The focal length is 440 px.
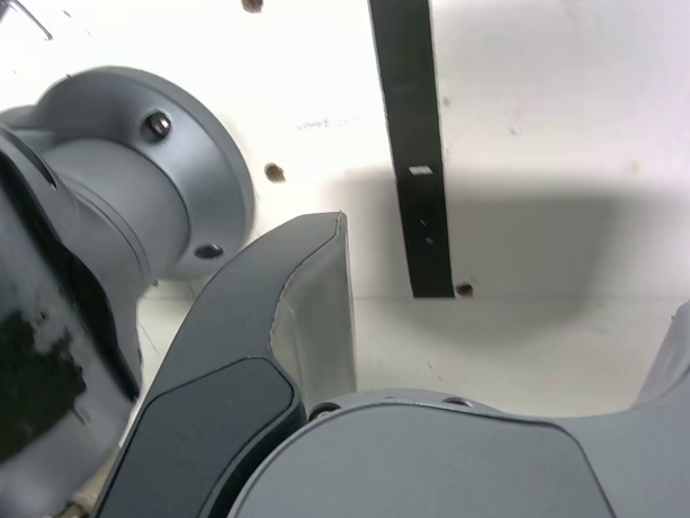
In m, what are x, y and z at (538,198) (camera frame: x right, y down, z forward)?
(0.077, -0.024, 0.175)

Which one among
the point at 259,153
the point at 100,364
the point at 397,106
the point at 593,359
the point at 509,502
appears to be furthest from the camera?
the point at 593,359

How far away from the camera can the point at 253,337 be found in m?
0.080

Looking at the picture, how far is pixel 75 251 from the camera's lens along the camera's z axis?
133 mm

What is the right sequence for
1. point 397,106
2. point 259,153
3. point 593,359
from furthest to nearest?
point 593,359
point 259,153
point 397,106

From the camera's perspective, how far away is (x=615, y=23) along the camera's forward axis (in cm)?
13.6

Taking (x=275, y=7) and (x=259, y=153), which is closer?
(x=275, y=7)

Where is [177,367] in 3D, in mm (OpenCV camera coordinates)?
(-29, 19, 77)

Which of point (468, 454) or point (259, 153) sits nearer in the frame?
point (468, 454)

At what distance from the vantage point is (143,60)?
0.173 meters

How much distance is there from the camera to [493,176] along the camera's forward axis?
0.173 metres

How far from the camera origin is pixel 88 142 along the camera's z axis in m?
0.169

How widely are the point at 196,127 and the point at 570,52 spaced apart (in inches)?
5.42

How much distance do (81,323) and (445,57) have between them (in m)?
0.149

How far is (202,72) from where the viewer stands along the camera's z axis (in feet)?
0.564

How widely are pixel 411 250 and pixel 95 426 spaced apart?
14.0 centimetres

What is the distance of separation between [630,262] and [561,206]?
0.041 meters

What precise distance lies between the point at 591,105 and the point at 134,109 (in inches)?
6.64

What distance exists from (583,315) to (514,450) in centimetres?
17.5

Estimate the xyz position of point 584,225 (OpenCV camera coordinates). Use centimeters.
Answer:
(9.7, -1.3, 17.8)

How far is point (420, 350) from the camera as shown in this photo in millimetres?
241

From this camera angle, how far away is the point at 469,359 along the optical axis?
23.7cm

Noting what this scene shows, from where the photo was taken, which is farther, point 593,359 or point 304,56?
point 593,359
